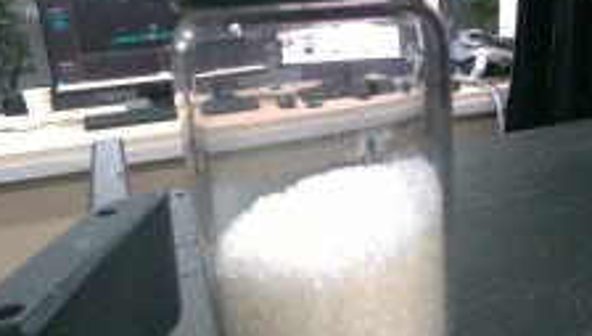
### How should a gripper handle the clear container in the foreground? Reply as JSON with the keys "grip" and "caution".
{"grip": "close gently and evenly around the sides", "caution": "keep it upright and avoid squeezing hard or knocking it, as it may be breakable"}

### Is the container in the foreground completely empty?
No, it is partly filled with a pale, grainy material.

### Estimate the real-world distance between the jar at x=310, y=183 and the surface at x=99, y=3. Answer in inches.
That's roughly 68.4 in.

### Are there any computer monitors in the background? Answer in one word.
Yes

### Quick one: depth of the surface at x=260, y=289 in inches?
Depth: 5.0 in.

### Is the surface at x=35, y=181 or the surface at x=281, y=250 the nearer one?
It looks like the surface at x=281, y=250 is nearer.

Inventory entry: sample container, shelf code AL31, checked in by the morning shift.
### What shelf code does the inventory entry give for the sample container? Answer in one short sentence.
The shelf code is AL31.

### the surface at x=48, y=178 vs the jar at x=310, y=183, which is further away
The surface at x=48, y=178, it's more distant.

